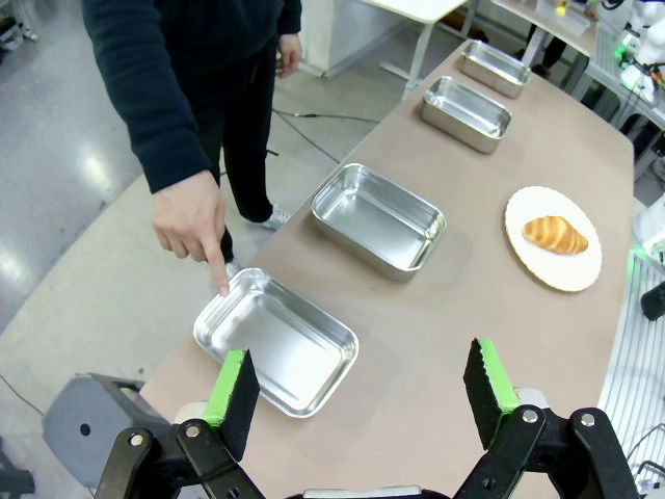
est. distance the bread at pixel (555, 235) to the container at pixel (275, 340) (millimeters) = 497
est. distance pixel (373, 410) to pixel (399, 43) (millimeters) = 2712
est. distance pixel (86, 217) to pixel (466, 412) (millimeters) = 1824
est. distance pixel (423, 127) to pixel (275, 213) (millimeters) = 972
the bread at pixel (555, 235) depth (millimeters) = 581
